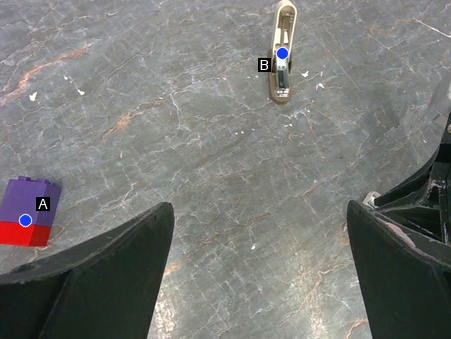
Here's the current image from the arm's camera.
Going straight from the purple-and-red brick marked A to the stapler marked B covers 31.4 cm.
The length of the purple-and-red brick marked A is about 5.9 cm.
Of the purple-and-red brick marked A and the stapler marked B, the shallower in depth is the purple-and-red brick.
